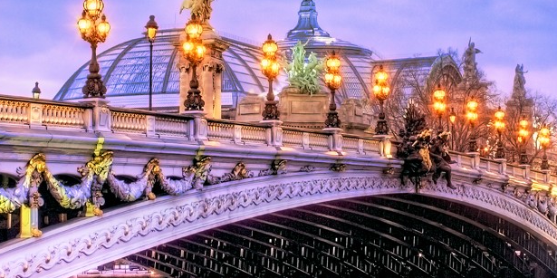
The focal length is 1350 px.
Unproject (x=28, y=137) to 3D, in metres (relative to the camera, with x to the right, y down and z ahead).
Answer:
(-4.47, -0.03, 24.09)

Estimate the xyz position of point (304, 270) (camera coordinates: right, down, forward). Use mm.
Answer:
(1308, 6541, 67279)

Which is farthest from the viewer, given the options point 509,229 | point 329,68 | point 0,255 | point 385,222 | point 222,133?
point 509,229

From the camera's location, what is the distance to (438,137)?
156ft

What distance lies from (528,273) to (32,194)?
48488 mm

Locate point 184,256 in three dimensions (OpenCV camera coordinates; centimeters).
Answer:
(-454, 568, 6509)

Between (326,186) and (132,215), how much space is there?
1090 cm

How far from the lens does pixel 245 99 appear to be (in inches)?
2956

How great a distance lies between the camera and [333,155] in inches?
1519

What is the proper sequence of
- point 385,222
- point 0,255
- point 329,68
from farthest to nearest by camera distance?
point 385,222 > point 329,68 > point 0,255

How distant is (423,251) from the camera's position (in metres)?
62.4

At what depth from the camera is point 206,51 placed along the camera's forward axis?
59.9 m

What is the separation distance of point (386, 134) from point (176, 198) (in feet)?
55.7

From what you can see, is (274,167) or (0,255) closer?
(0,255)

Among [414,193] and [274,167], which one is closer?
[274,167]

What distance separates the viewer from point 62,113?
1027 inches

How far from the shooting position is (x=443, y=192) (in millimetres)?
49143

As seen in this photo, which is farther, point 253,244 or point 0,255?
point 253,244

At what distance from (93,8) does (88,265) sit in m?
5.29

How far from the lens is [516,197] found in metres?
59.5

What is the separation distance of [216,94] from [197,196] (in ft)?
109

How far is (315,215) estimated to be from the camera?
160 feet

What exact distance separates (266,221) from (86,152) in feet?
56.1
